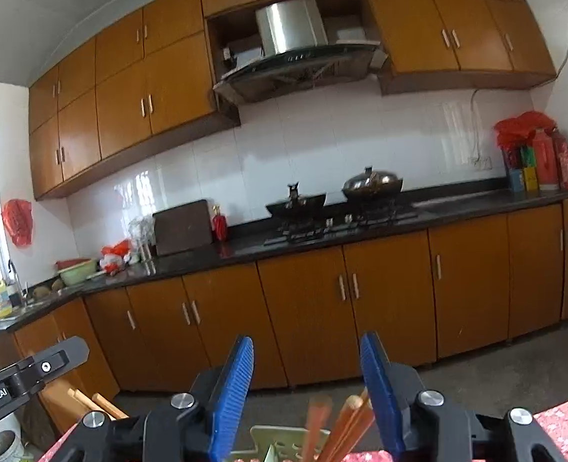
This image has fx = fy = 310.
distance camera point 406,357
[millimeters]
about 1298 millimeters

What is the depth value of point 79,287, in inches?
about 64.5 inches

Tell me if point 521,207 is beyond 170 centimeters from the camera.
no

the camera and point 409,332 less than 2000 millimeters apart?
yes

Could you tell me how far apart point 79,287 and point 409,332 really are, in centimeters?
about 192.9 centimeters

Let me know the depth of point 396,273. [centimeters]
about 125.0 centimeters

